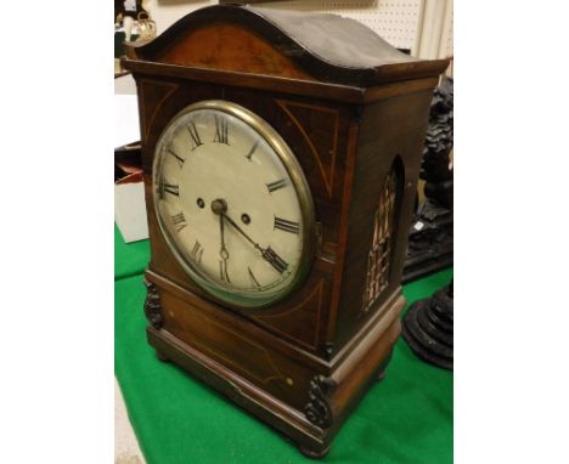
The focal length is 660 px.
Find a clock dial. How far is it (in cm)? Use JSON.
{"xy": [234, 203], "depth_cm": 67.4}
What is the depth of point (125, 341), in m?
0.92
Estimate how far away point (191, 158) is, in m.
0.69
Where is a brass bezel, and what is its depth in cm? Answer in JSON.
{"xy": [300, 197], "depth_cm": 61.8}
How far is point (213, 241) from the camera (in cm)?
72.1
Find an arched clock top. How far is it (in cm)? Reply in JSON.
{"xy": [282, 46], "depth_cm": 58.5}
